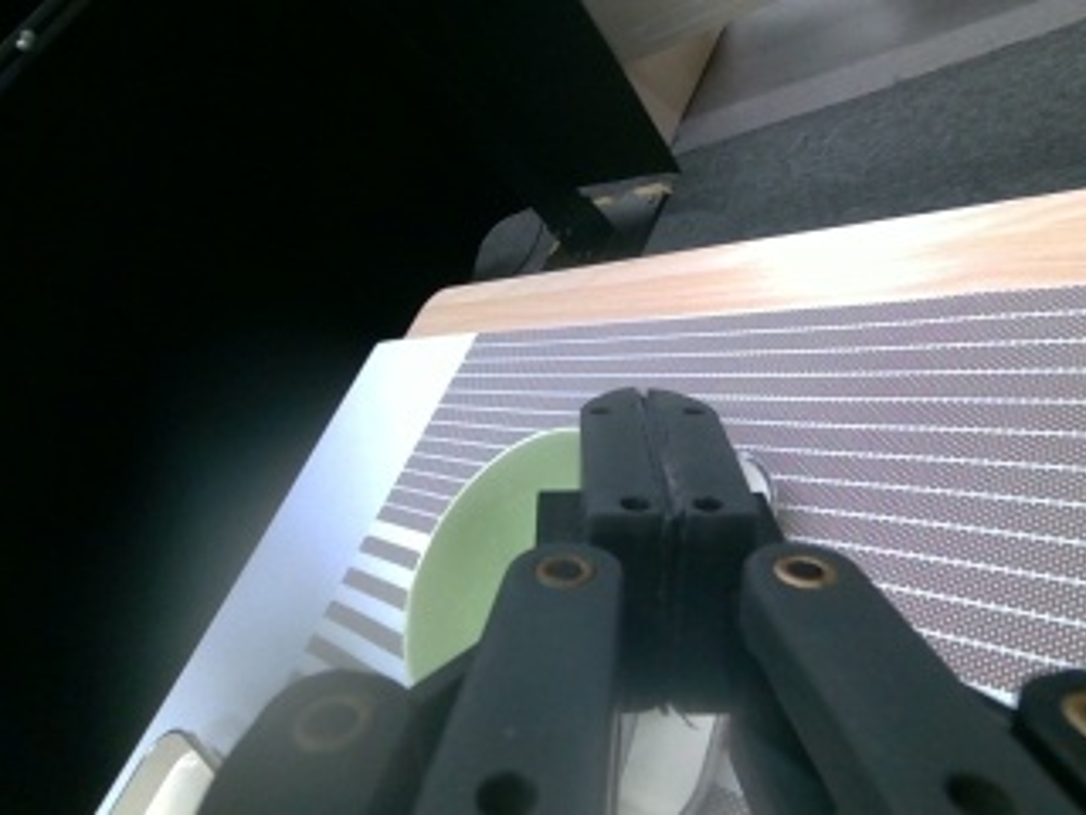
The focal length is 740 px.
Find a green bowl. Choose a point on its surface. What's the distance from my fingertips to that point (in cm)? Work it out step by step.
Where the fingertips would meet: at (637, 447), depth: about 11.2 cm
Green bowl: at (483, 534), depth: about 32.4 cm
Forward = object depth - fingertip depth = 32.4 - 11.2 = 21.2 cm
Right of the fingertips: about -5.1 cm
Down from the fingertips: about 5.1 cm
Total distance = sqrt(forward^2 + right^2 + down^2) = sqrt(21.2^2 + (-5.1)^2 + 5.1^2) = 22.4 cm
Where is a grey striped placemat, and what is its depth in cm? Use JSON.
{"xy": [1026, 443], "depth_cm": 25.1}
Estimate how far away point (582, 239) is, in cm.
172.3
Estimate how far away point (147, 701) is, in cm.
115.2
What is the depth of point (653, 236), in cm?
164.6
